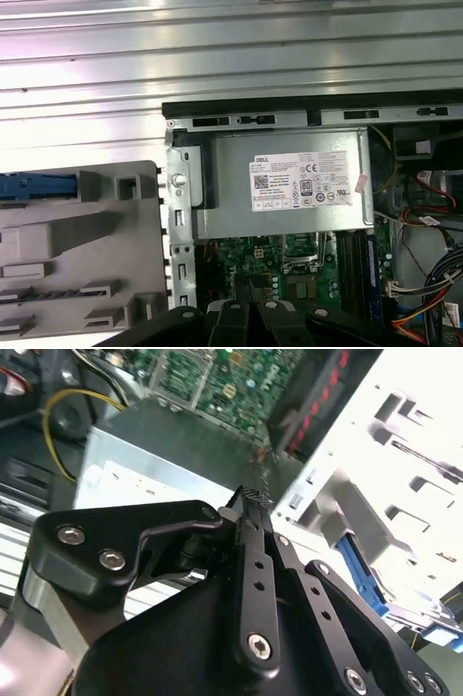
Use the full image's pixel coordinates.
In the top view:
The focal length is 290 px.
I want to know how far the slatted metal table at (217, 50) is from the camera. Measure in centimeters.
Somewhere near 38.6 centimeters.
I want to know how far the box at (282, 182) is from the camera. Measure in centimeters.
Estimated at 21.9 centimeters.
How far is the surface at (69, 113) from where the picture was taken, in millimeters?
Looks like 380 millimeters.
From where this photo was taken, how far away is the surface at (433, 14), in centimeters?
Its depth is about 39.4 centimeters.
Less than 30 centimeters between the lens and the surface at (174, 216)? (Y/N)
Y
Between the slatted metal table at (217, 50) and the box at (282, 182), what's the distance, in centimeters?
Around 24.7 centimeters, point to point.
